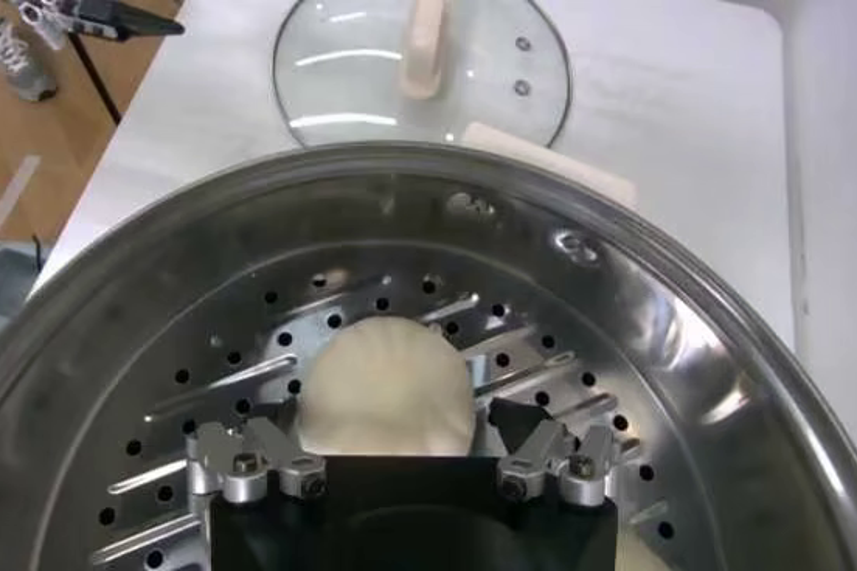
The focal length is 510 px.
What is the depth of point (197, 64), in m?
0.481
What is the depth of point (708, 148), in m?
0.466
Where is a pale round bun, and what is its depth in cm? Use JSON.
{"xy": [385, 404], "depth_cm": 22.1}
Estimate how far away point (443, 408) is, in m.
0.223
